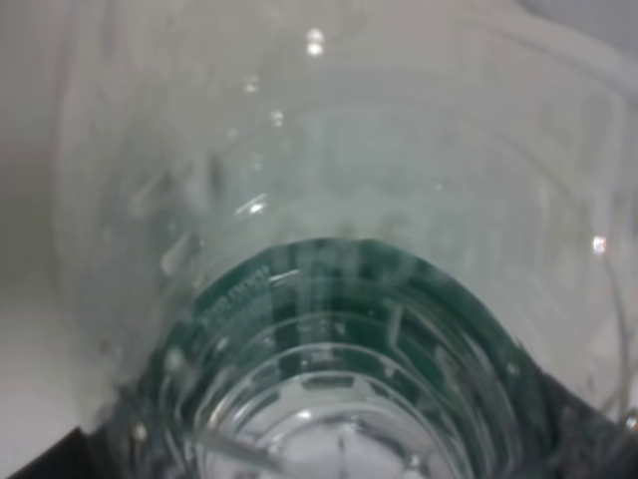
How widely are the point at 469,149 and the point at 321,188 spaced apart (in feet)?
0.254

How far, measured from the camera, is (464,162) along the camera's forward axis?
288 millimetres

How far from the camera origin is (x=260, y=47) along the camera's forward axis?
0.872 feet

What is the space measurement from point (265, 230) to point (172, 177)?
4.3cm

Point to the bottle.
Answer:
[349,299]

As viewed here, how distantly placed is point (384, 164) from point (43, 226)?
14.3 centimetres

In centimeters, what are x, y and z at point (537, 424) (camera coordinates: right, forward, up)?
(4.0, 11.3, -3.4)

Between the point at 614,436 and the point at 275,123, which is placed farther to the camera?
the point at 275,123

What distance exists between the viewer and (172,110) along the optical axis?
246 mm

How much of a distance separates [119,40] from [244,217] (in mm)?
86

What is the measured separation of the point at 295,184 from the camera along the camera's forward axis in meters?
0.261

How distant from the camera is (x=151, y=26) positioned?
0.251m

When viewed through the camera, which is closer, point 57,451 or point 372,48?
point 57,451

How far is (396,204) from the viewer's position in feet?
0.901

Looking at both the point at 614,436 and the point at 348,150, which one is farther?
the point at 348,150

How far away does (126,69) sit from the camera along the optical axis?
0.244 m

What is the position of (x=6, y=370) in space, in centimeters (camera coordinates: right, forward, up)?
(-10.6, 20.7, -4.4)

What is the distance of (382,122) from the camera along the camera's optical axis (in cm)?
27.9
